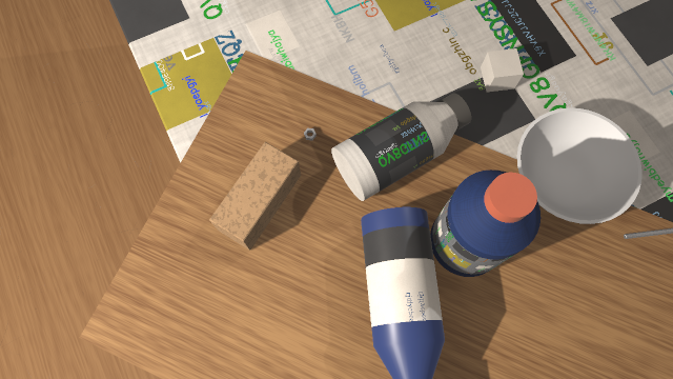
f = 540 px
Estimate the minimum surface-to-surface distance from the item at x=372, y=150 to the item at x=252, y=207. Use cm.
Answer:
3
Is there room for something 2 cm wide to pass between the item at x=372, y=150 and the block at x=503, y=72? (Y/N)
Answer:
Y
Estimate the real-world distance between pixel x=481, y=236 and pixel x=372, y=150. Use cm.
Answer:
12
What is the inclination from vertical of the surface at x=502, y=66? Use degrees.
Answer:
90
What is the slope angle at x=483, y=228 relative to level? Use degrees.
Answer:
54
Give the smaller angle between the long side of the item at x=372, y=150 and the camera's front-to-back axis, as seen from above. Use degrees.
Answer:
58
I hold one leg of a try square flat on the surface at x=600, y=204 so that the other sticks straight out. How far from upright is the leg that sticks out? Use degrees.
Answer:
47
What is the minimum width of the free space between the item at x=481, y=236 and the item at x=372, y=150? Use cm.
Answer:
4
